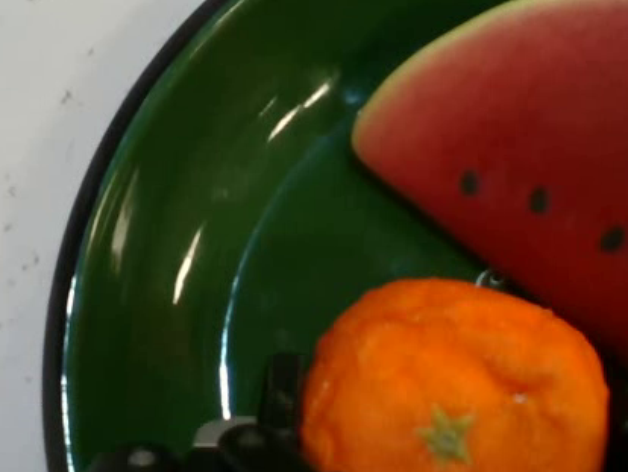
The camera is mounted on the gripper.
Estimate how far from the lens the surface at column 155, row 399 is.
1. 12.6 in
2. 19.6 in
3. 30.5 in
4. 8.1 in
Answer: 4
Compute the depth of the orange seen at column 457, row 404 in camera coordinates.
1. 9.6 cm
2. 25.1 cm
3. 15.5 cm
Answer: 3
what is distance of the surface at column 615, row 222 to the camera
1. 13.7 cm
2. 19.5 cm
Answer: 2
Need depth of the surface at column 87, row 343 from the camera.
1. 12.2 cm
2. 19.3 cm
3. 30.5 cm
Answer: 2
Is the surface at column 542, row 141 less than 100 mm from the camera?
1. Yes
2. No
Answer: 2
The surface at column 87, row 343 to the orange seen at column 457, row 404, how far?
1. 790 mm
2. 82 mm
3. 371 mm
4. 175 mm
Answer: 2
